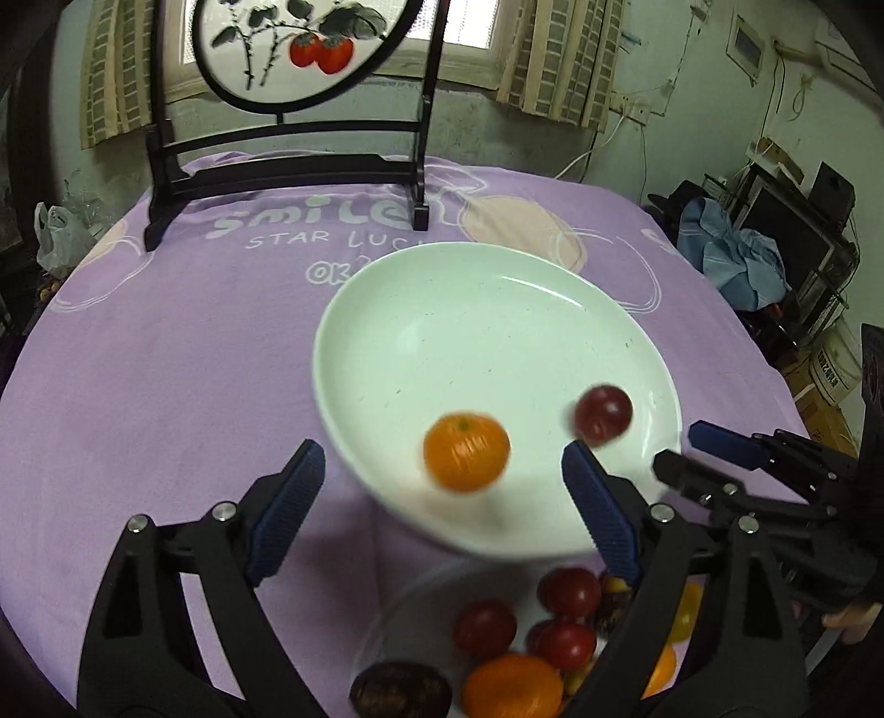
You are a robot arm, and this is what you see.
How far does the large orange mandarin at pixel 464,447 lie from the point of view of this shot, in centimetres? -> 15.5
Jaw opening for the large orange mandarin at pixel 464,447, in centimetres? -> 4.2
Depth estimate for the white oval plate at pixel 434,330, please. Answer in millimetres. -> 250
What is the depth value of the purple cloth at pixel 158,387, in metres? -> 0.175
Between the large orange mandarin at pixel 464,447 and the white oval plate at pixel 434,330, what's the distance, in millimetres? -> 114
